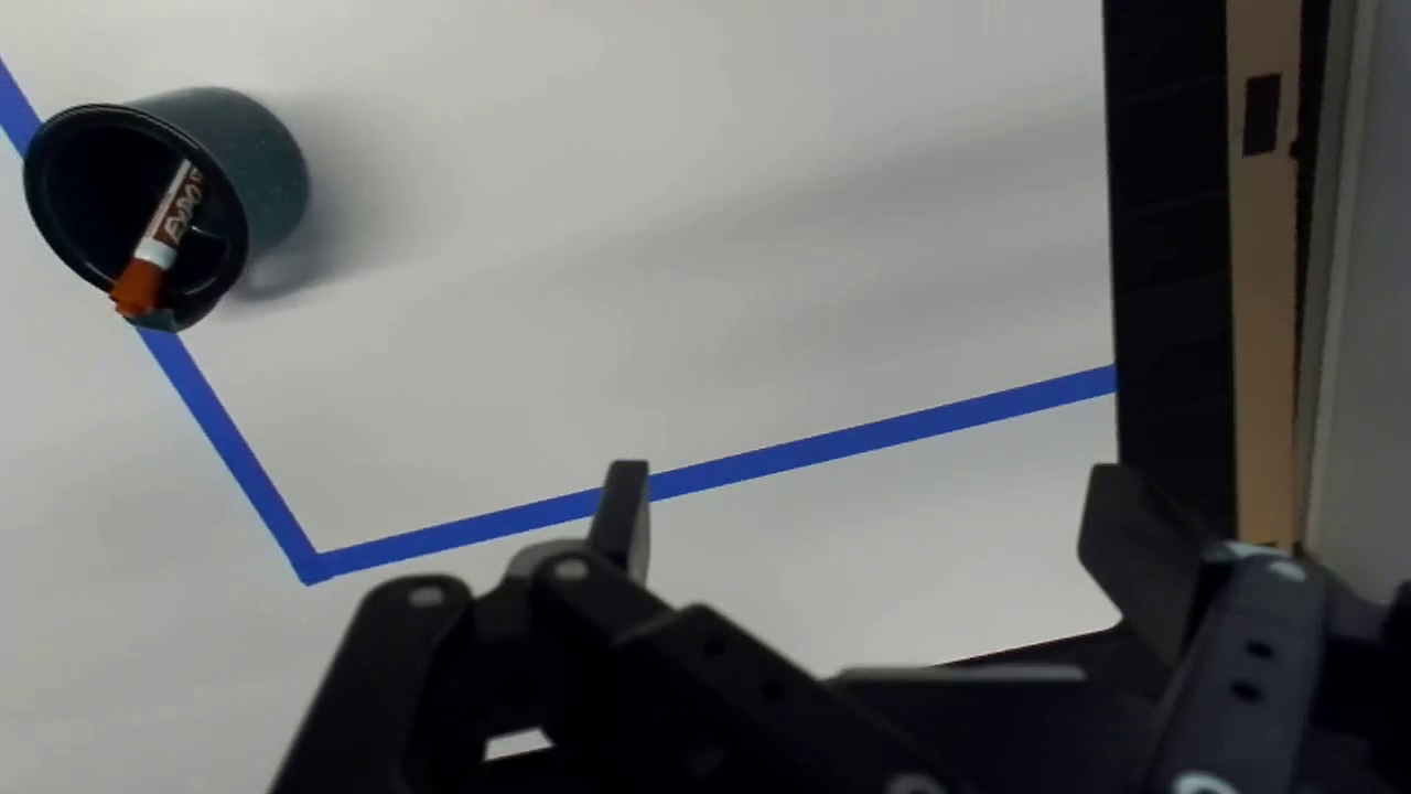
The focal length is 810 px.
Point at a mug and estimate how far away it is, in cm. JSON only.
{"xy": [252, 154], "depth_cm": 42.5}
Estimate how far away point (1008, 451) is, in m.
0.596
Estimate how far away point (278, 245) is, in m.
0.474
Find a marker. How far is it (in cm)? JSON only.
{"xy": [175, 215], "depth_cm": 42.0}
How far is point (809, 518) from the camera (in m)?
0.620
